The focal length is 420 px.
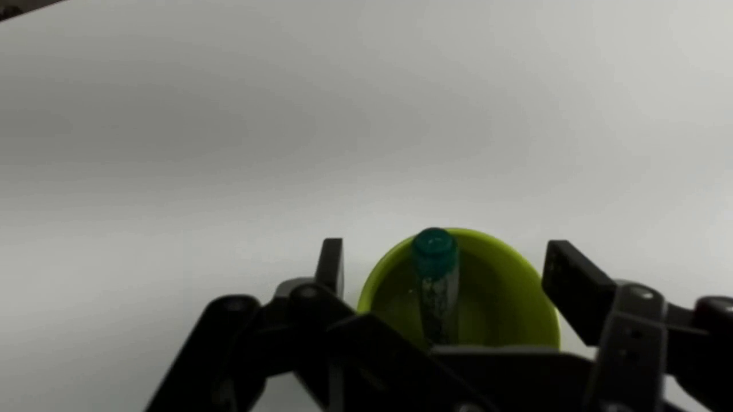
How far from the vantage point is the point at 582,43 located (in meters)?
0.319

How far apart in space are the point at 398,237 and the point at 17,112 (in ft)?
0.912

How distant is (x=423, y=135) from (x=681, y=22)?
0.226 metres

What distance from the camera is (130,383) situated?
9.88 inches

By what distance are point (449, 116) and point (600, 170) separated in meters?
0.111

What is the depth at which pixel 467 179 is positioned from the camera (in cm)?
28.9

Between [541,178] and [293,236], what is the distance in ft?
0.570

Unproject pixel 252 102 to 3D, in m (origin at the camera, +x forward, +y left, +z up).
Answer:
(0.299, 0.083, 0.076)

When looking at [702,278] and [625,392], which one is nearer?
[625,392]

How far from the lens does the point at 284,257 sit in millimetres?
272

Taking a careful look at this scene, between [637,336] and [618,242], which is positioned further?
[618,242]

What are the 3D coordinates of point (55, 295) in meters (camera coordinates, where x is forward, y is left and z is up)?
(0.262, 0.196, -0.055)

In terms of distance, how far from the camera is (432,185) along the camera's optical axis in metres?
0.287

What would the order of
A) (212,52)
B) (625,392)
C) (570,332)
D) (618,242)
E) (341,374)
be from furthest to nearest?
(212,52) → (618,242) → (570,332) → (341,374) → (625,392)

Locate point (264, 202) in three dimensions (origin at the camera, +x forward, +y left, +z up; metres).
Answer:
(0.281, 0.070, 0.004)

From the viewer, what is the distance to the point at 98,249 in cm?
27.0

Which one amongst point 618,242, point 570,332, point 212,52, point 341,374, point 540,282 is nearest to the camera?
point 341,374

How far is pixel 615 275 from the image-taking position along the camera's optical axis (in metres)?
0.274

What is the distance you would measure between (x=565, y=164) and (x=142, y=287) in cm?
29.3

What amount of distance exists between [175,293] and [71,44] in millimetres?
202

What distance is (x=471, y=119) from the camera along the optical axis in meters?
0.300

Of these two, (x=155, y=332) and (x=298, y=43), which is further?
(x=298, y=43)

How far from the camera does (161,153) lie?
28.8 cm
